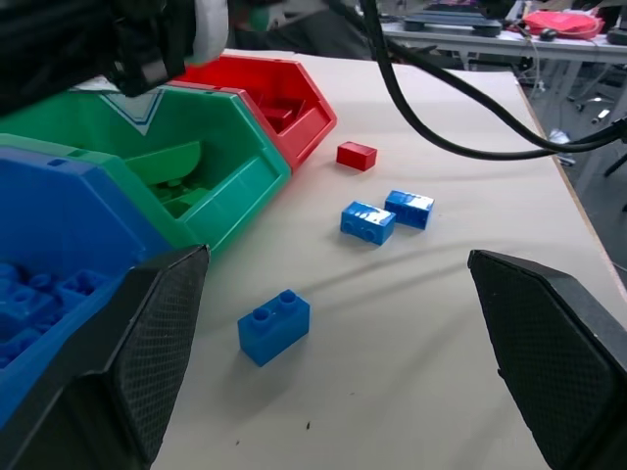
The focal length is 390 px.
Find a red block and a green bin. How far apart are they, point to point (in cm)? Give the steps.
Red block: pixel (356, 156), depth ~ 33.6 cm
Green bin: pixel (218, 142), depth ~ 25.9 cm
Offset across the image ~ 10.1 cm
Depth offset = 33.6 - 25.9 = 7.7 cm
Distance = sqrt(offset across the image**2 + depth offset**2) = sqrt(10.1**2 + 7.7**2) = 12.7 cm
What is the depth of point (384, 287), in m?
0.217
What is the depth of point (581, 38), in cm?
136.6
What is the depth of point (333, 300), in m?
0.208
